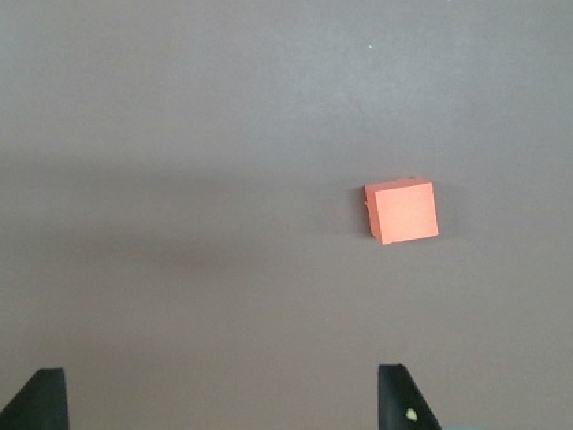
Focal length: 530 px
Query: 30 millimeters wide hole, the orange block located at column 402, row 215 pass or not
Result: no
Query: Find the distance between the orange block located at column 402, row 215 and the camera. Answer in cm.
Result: 56.4 centimeters
